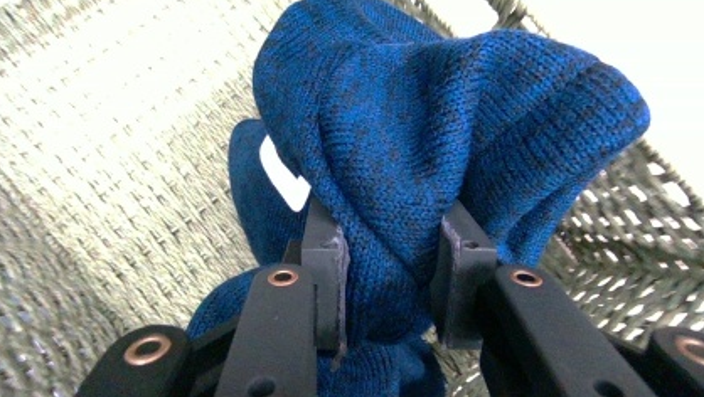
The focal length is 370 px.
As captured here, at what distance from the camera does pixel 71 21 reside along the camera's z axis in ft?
0.802

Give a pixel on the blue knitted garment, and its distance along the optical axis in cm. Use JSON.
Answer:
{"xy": [432, 153], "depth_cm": 8.6}

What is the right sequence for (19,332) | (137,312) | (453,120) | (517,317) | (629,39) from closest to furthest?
(517,317) < (453,120) < (19,332) < (137,312) < (629,39)

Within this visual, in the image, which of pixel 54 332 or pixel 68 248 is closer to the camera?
pixel 54 332

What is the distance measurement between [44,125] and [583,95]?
29.9 centimetres

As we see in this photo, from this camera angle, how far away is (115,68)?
0.243m

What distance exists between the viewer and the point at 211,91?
0.802 ft

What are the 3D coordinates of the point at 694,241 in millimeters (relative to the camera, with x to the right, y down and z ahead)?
(138, 17, 147)

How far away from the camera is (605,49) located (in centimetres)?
26.6

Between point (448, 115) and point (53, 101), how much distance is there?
0.273 meters

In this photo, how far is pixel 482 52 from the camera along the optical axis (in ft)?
0.266

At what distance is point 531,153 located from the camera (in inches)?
3.13

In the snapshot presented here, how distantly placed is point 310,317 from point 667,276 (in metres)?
0.195

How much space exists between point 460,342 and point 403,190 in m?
0.036

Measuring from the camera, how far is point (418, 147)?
88 millimetres

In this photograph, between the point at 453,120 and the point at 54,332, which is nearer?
the point at 453,120

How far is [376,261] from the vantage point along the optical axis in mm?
89

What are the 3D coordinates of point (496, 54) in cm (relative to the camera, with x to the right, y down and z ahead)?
(3.2, -3.2, 8.1)

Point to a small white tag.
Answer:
(283,175)
